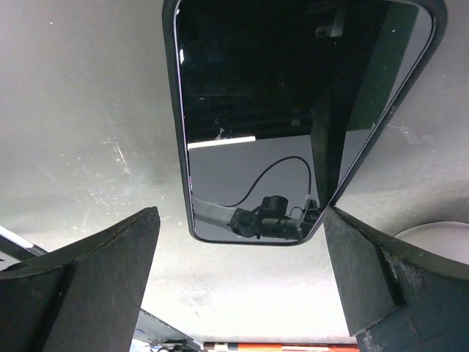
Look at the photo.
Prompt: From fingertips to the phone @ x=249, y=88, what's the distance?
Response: About 7.1 cm straight-line.

